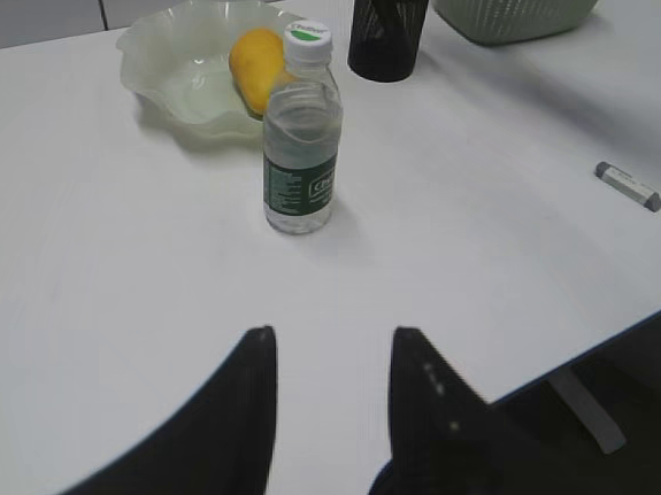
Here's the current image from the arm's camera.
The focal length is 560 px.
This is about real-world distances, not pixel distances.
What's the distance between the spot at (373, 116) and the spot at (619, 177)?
Around 24.0 cm, point to point.

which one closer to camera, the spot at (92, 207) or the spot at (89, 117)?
The spot at (92, 207) is closer.

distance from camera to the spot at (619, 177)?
Roughly 53.4 cm from the viewpoint.

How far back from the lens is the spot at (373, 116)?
Close to 58.0 cm.

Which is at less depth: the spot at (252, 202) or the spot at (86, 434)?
The spot at (86, 434), I think.

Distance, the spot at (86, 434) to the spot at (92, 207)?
About 19.5 cm, straight-line.

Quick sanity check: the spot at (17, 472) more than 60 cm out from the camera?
nope

